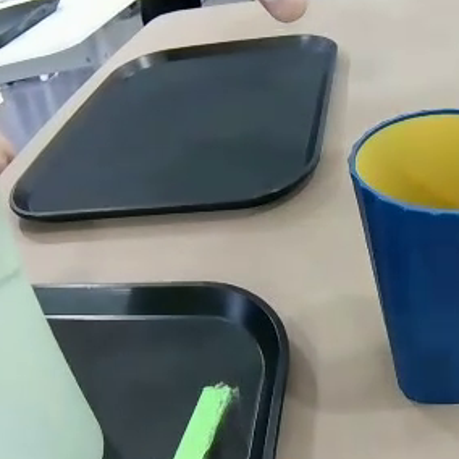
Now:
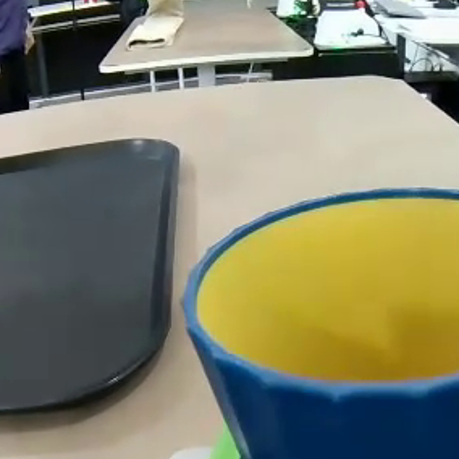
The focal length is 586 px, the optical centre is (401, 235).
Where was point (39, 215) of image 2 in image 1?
[225, 89]
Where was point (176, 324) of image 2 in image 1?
[326, 164]
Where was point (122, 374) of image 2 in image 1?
[281, 187]
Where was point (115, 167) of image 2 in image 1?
[286, 55]
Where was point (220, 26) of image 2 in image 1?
out of view
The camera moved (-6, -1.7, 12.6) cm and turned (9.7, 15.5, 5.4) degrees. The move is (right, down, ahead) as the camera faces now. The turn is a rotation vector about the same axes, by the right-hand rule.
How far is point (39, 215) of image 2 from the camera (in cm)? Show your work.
Same point in image 1: (225, 89)
Lens distortion: too large to triangulate
Depth ≈ 38.6 cm
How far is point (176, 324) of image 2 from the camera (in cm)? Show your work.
Same point in image 1: (326, 164)
Lens distortion: too large to triangulate
Depth ≈ 28.9 cm
